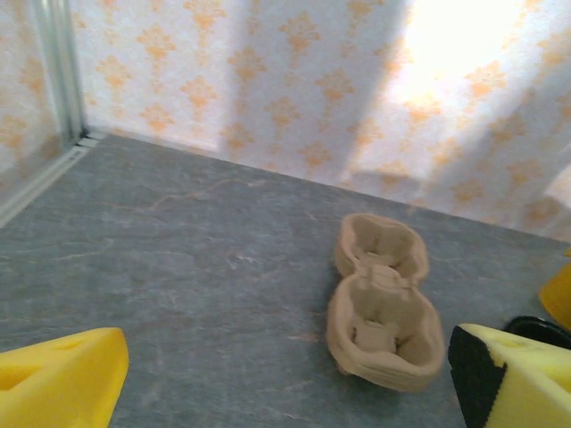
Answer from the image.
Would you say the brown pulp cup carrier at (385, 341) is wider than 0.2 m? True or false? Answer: False.
